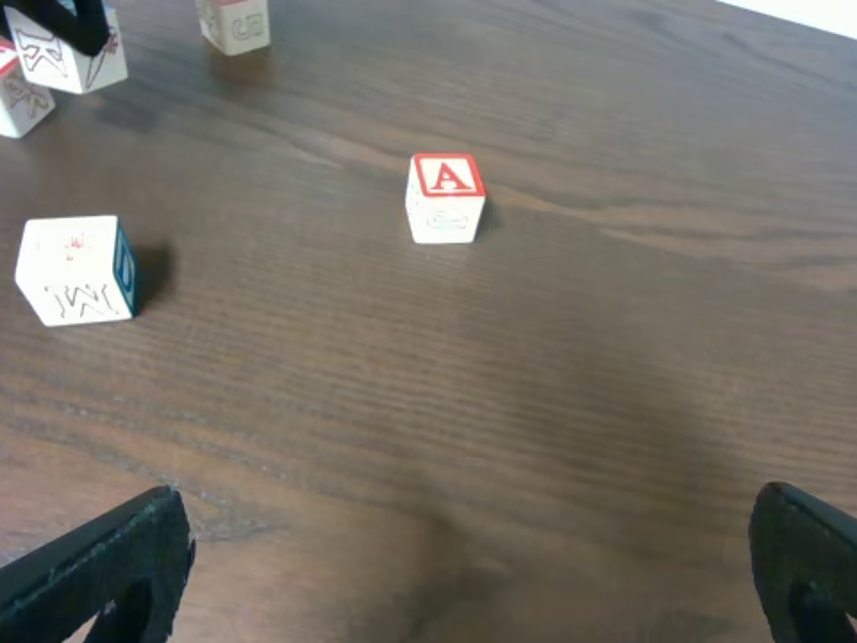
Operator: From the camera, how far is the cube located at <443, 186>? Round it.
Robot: 26 centimetres
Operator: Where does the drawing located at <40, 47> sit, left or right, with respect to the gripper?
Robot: Left
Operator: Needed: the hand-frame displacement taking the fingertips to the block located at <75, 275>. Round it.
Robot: Left by 14 centimetres; up by 0 centimetres; forward by 12 centimetres
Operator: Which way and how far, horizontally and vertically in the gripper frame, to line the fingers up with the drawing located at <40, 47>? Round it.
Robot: Left by 17 centimetres; up by 7 centimetres
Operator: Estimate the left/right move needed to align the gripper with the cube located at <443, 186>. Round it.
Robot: Left by 1 centimetre
